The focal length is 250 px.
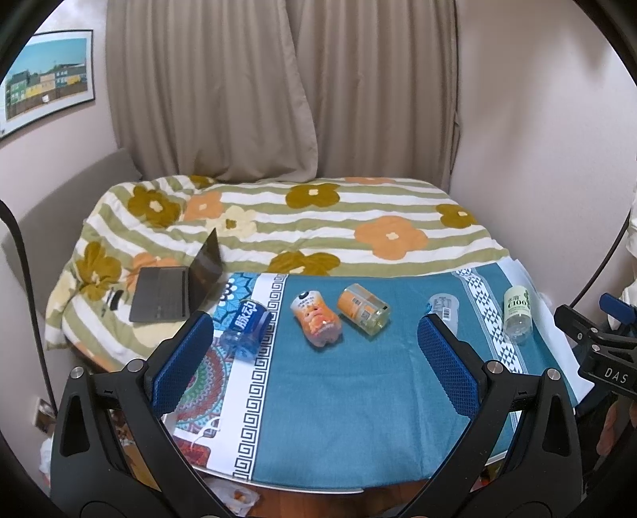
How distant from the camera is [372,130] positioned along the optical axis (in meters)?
1.376

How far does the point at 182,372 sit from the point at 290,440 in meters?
0.278

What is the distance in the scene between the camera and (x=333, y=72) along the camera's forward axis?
1.186 meters

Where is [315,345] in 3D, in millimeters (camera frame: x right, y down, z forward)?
(-4, 158, 367)

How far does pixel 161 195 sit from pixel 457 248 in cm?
147.9

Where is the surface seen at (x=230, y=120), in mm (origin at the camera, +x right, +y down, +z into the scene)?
(-521, -750, 1258)

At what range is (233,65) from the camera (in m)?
1.086

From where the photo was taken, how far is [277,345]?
0.384m

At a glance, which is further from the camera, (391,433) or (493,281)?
(493,281)

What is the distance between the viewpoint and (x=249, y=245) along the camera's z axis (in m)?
0.940

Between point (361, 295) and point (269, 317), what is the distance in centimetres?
15.8

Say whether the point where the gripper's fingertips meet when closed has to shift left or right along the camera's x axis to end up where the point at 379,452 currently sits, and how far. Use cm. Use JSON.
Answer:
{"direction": "right", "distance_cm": 8.2}

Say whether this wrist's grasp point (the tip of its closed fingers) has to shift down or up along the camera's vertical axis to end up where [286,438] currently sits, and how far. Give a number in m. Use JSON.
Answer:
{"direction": "down", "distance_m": 0.225}

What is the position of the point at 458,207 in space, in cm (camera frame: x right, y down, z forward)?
(73.5, -20.2, 112.1)

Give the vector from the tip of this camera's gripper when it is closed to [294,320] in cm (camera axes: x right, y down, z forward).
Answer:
(-4.3, 9.9, 29.7)

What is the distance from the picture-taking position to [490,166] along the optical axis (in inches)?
40.50

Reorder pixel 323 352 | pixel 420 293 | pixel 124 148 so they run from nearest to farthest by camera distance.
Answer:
1. pixel 323 352
2. pixel 420 293
3. pixel 124 148

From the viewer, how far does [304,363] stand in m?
0.356

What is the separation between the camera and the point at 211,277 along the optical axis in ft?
2.610

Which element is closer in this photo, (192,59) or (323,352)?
(323,352)

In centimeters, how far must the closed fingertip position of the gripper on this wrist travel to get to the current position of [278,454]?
26.7

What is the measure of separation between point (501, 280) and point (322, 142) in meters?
1.279

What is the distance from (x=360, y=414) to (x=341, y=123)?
1.465 meters

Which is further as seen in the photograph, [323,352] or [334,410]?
[323,352]

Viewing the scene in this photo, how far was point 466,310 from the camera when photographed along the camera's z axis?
423 millimetres

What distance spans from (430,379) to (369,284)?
0.234m

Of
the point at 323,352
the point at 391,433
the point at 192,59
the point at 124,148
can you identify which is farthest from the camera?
the point at 124,148
